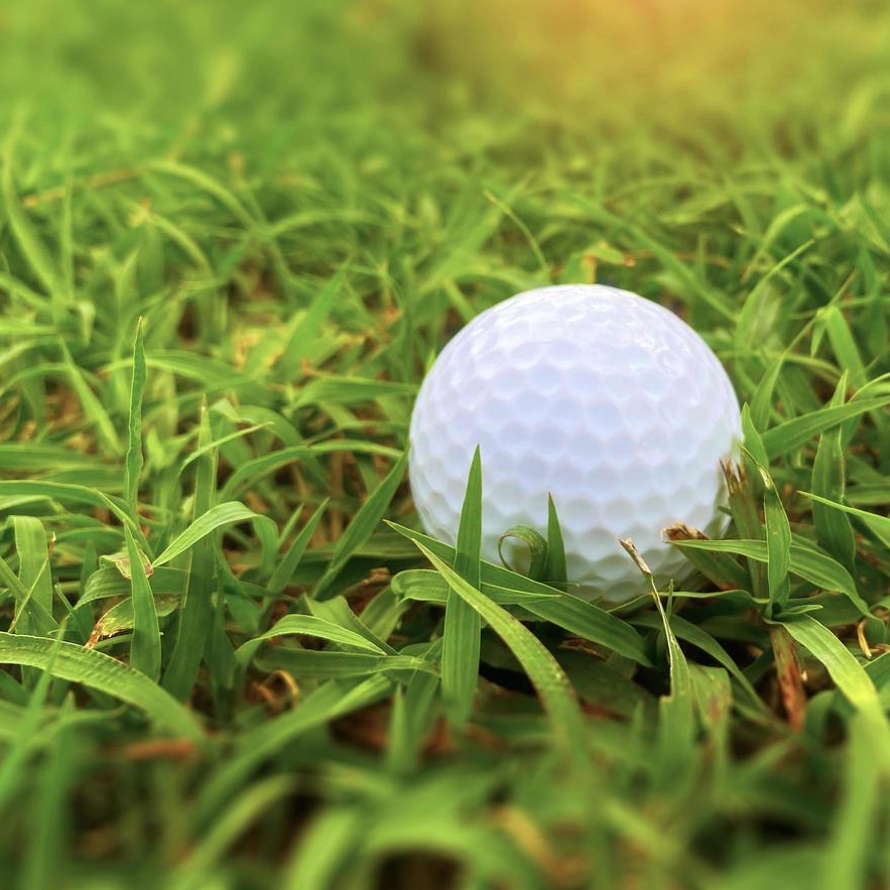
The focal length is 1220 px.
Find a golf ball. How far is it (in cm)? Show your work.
Pixel: (578, 433)
Edge pixels: (419, 399), (728, 457)
Size in pixels = sqrt((728 - 419)**2 + (457 - 399)**2) = 314 px
Actual size ~ 4.1 cm
Depth = focal length * actual size / size in pixels = 1220 * 4.1 / 314 = 15.9 cm
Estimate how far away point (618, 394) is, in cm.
15.9
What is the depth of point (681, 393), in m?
0.162
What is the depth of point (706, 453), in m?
0.161
